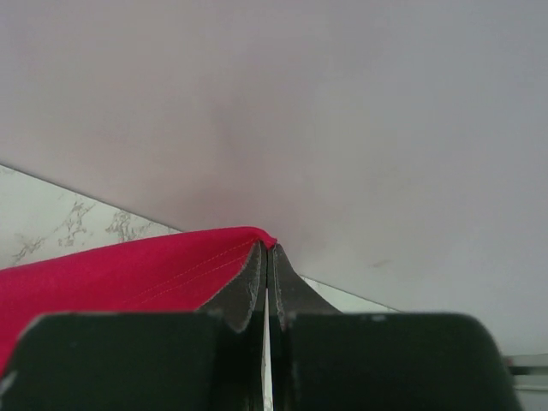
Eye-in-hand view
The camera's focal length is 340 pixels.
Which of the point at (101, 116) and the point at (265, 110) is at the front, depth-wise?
It's the point at (265, 110).

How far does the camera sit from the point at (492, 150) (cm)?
Looks like 13.9cm.

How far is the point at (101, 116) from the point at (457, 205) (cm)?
It's about 20.7cm.

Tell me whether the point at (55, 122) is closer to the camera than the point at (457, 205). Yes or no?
No

